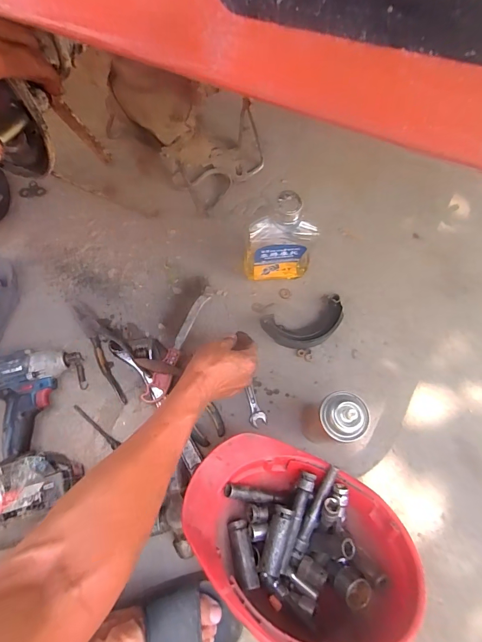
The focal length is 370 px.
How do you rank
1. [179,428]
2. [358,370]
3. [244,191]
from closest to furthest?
1. [179,428]
2. [358,370]
3. [244,191]

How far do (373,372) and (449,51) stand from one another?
0.61 metres

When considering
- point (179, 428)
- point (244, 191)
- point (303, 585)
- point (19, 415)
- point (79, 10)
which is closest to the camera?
point (79, 10)

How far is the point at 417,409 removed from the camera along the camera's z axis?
0.60 meters

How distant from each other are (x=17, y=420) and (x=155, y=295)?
0.950 ft

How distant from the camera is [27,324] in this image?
0.63 metres

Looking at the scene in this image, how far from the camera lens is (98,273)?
0.68 meters

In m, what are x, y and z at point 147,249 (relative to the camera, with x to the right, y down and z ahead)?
(-0.177, -0.136, 0.696)

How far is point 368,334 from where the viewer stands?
0.65m

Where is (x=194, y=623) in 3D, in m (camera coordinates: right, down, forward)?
(-0.060, 0.391, 0.476)

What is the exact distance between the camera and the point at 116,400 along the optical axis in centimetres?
60.8

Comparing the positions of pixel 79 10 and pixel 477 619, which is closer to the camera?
pixel 79 10

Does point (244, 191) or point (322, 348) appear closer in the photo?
point (322, 348)

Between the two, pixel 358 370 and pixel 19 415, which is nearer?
pixel 19 415

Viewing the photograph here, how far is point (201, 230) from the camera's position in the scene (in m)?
0.71

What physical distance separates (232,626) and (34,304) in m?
0.59

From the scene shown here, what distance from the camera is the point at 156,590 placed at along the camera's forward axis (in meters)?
0.51

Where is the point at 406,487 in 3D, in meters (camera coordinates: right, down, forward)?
(0.254, 0.256, 0.565)

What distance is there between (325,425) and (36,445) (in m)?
0.44

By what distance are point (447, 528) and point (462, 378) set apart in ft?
0.77

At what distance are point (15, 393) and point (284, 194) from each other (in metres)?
0.49

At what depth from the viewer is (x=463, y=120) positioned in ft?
0.21

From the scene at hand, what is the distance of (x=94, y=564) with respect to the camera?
0.911ft
